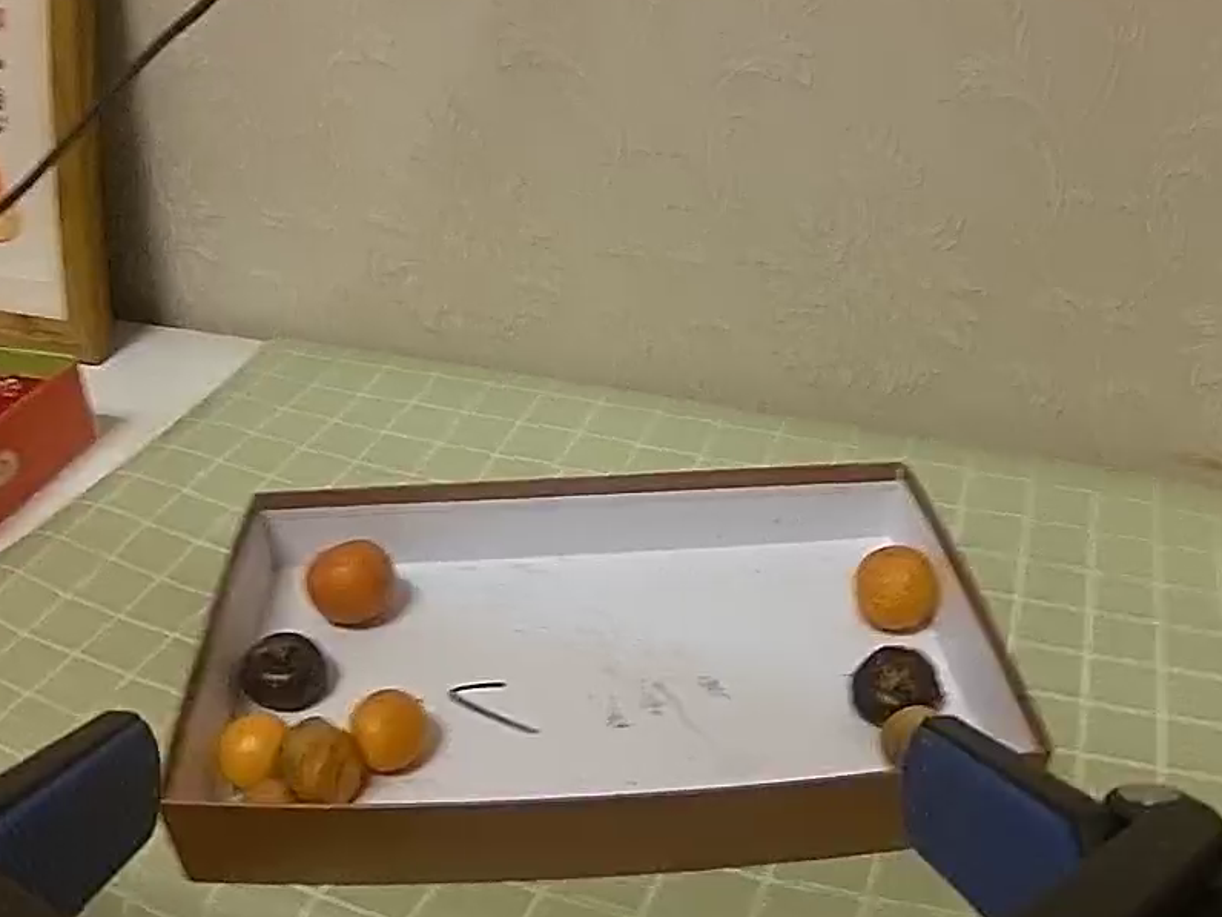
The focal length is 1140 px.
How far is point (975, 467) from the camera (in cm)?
63.1
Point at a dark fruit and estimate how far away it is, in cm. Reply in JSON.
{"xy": [280, 670], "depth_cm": 47.5}
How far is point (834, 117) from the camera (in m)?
0.614
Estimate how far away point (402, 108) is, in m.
0.718
